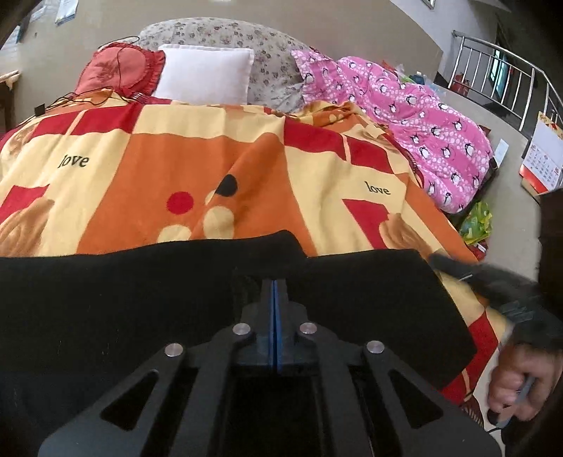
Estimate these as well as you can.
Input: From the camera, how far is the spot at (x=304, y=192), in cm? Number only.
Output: 25.5
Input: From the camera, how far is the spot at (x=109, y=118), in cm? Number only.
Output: 22.1
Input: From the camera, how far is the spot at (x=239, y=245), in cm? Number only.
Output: 14.6
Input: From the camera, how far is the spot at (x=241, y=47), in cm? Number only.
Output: 69.1
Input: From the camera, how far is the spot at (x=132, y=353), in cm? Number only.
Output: 7.6
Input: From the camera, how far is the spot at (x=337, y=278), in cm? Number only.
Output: 14.5
